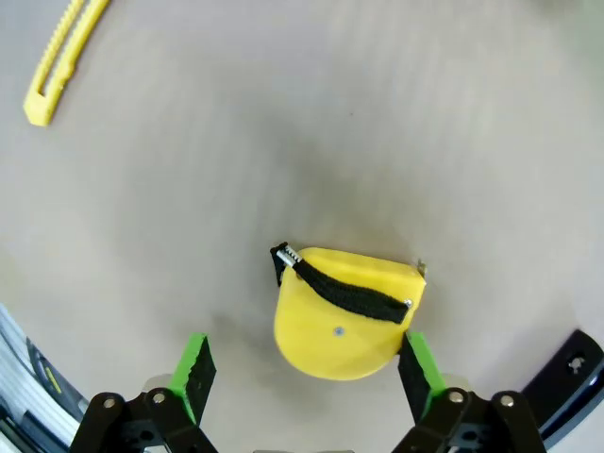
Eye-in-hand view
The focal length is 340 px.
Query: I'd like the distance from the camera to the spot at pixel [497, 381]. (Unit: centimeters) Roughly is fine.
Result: 17 cm.
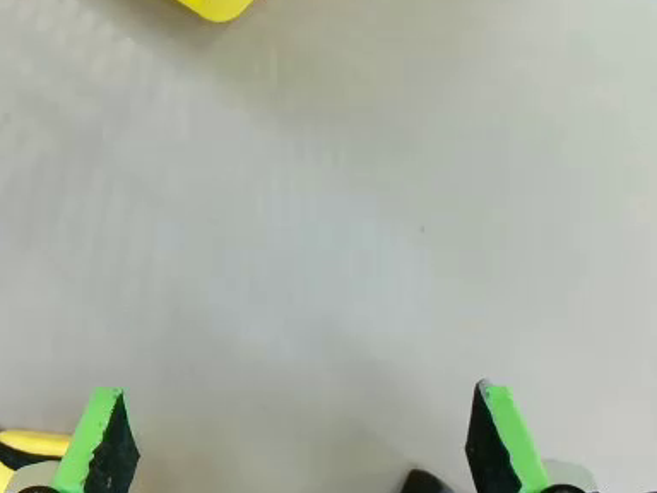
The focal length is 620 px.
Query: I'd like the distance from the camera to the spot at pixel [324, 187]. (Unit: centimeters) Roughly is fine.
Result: 27 cm.
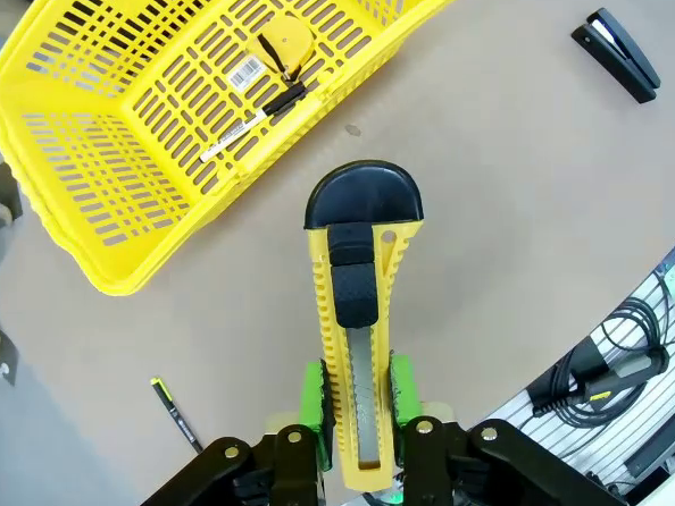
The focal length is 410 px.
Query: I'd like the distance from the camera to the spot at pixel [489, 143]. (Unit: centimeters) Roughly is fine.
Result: 41 cm.
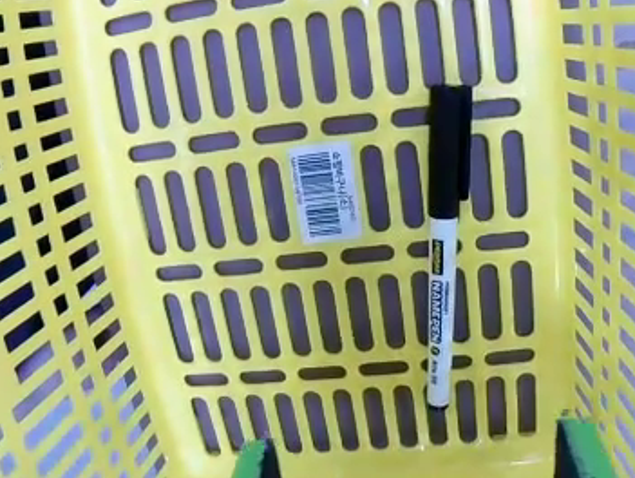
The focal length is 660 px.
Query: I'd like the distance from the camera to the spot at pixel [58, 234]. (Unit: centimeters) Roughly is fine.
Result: 24 cm.
